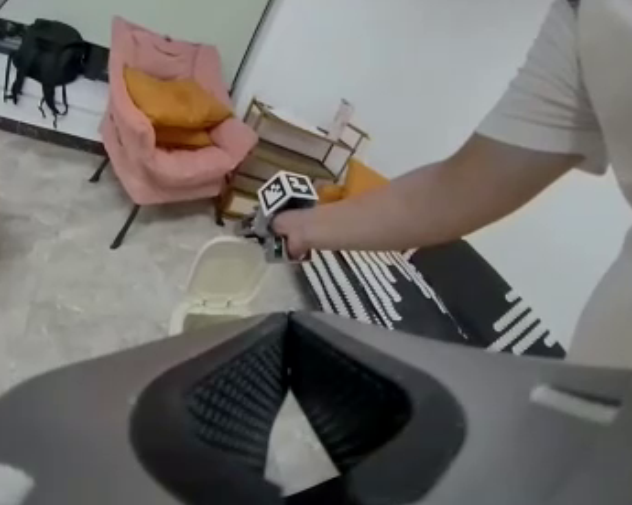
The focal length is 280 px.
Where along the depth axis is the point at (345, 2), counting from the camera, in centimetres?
120.4 cm
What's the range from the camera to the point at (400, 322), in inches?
43.5 in
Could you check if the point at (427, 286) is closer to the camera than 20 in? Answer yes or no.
no
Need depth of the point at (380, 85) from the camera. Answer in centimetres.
165.7 cm
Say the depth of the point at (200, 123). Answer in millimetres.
1071 mm
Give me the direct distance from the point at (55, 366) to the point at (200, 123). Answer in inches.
43.2 in
